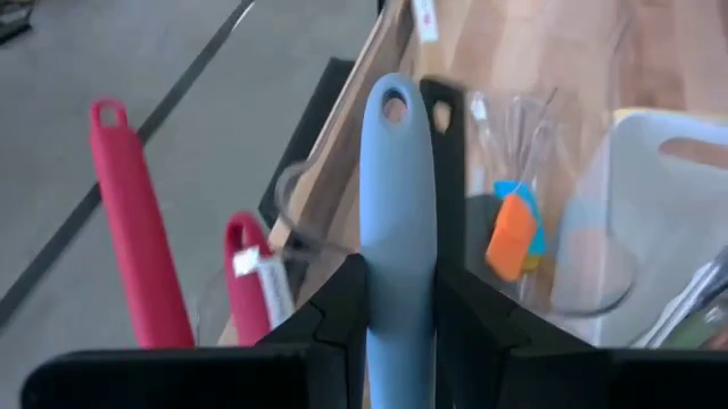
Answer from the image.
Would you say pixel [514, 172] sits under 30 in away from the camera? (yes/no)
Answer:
yes
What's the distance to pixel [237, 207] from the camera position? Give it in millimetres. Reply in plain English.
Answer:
The camera is separated from pixel [237, 207] by 1289 mm.
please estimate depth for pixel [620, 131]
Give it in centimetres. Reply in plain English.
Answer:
Pixel [620, 131] appears at a camera distance of 23.7 cm.
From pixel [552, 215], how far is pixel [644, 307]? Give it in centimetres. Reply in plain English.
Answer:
As the crow flies, pixel [552, 215] to pixel [644, 307] is 8.5 cm.
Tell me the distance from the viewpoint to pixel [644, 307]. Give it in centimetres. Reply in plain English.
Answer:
The estimated depth of pixel [644, 307] from the camera is 24.3 cm.
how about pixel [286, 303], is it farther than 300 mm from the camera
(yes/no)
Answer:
no
